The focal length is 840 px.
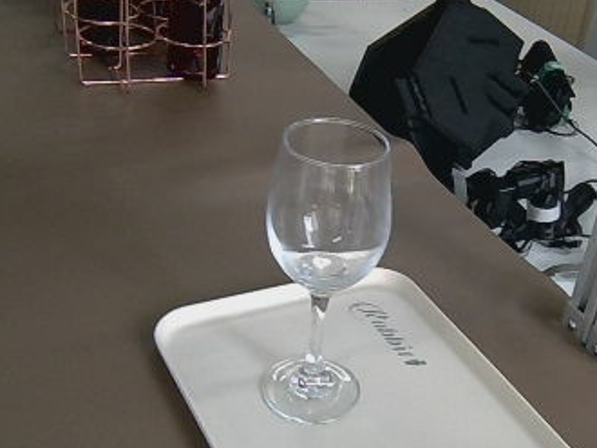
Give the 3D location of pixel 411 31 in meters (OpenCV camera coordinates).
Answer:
(0.155, -0.263, 1.152)

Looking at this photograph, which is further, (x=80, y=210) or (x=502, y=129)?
(x=502, y=129)

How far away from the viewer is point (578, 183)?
1.141 meters

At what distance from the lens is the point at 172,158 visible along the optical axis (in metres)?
0.885

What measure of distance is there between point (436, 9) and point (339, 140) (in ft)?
2.246

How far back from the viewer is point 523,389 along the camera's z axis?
23.99 inches

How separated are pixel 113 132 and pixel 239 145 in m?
0.132

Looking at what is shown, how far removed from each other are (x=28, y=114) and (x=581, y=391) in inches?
25.43

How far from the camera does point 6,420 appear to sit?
1.833ft

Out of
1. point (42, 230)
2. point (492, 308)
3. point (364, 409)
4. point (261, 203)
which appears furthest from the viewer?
point (261, 203)

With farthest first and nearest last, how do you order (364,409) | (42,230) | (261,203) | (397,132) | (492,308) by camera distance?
(397,132)
(261,203)
(42,230)
(492,308)
(364,409)

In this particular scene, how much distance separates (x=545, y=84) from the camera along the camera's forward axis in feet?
4.068

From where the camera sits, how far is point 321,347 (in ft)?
1.893

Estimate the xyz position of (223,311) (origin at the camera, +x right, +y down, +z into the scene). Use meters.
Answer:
(-0.058, 0.069, 0.660)

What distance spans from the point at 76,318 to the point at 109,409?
0.337 ft

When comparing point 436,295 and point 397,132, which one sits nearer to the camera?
point 436,295

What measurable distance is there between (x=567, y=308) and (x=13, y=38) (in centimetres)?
78.7

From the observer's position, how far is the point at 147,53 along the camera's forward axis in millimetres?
1108

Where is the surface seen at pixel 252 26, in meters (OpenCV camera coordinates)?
(-0.064, -0.285, 1.246)

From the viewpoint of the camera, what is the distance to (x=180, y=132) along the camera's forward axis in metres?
0.936

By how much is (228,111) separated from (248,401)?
0.484 m

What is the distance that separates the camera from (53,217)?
2.529ft

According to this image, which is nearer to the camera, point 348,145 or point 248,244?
point 348,145
